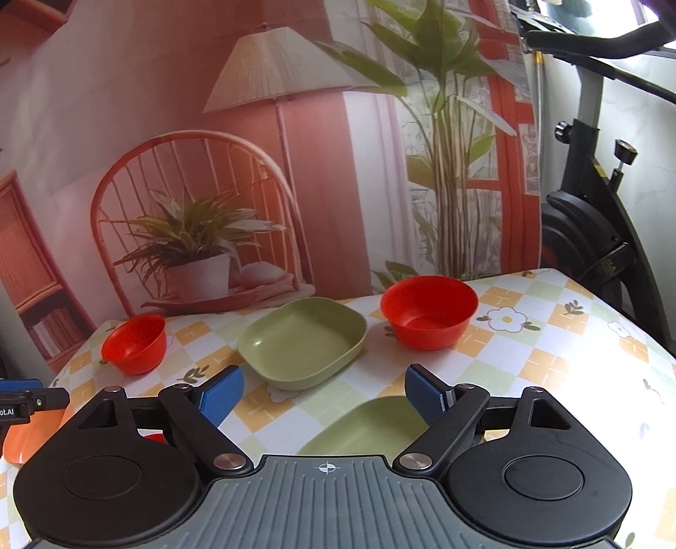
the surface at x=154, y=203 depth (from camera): 494 mm
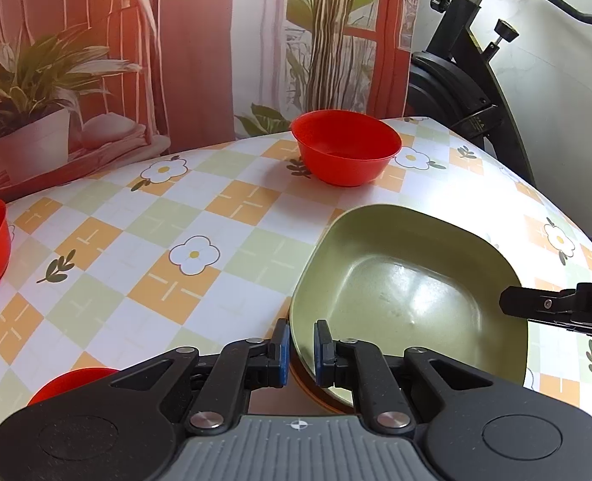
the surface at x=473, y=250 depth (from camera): 192 mm
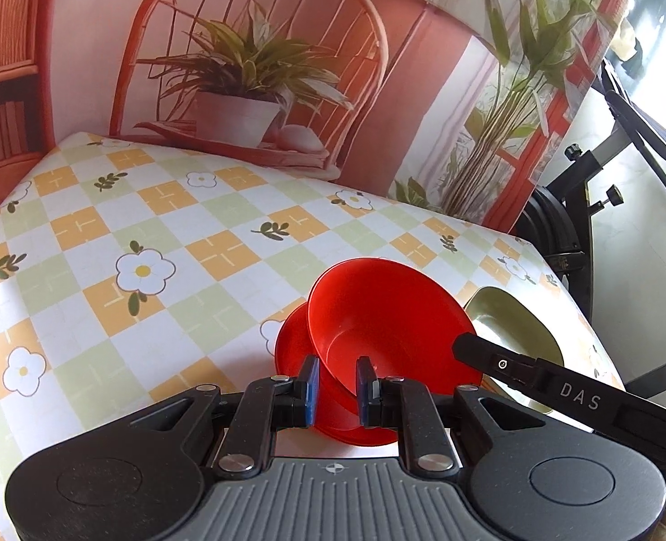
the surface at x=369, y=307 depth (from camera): 222 mm
